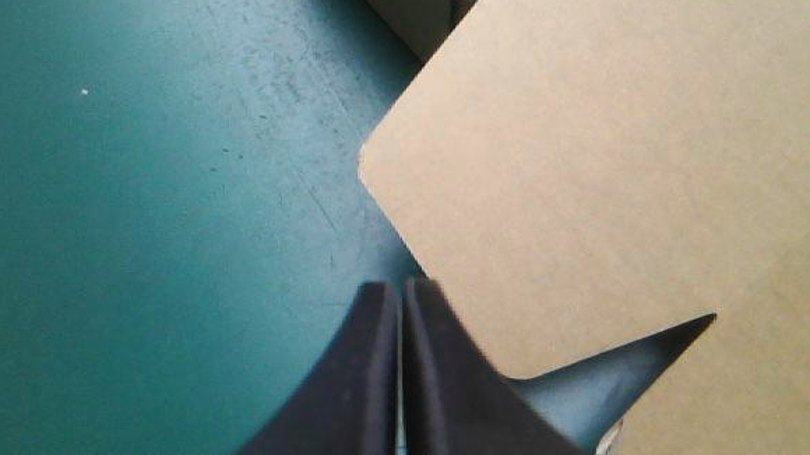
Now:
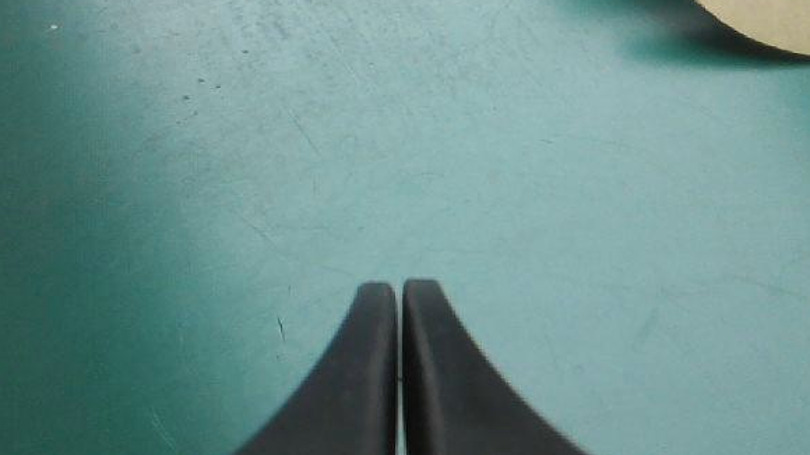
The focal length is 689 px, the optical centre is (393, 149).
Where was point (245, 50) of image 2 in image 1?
[262, 116]
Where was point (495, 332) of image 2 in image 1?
hidden
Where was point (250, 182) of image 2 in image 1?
[276, 259]
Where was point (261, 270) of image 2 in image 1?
[291, 346]
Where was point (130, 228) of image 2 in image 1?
[178, 307]
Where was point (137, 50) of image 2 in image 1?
[164, 118]
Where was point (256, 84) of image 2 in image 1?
[274, 153]
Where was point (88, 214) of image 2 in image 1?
[141, 293]
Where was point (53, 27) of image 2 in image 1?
[84, 91]
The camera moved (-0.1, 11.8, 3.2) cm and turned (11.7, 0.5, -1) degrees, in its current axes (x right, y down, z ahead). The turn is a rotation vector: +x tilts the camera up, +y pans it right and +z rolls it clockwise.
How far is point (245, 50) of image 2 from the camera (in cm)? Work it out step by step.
Match in image 1: (262, 116)
Lens distortion: small
Corrected for the turn = (262, 116) rotated by (-11.7, -0.5, 1) degrees = (254, 255)
Disparity in y = 255 - 50 = 205 px
Pixels from centre = 255 - 149 = 106 px
Depth = (focal length * move down - pixels from centre * move ahead) / disparity = (689 * 11.8 - 106 * 3.2) / 205 = (8130.2 - 339.2) / 205 = 7791 / 205 = 38.0 cm
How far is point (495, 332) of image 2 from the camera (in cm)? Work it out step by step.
Match in image 1: hidden, so can't triangulate
Depth by eye: about 27.5 cm
